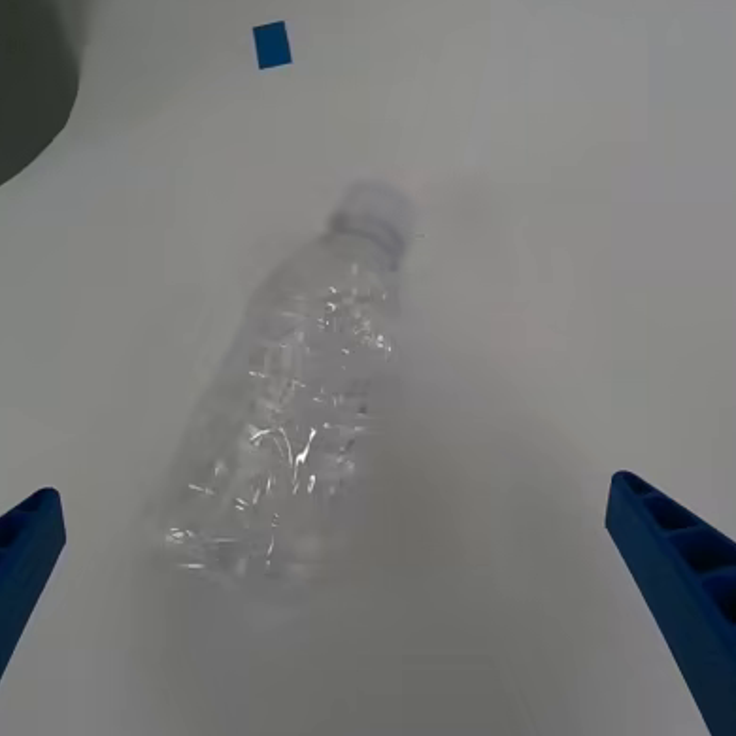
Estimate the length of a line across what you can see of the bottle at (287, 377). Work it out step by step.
Actual span ≈ 6.8 cm
Edges: (227, 356), (378, 410)
Span in pixels = √((378 − 227)² + (410 − 356)²) = 160 px
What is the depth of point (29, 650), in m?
0.260
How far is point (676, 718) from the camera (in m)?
0.227
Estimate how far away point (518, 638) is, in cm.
24.4
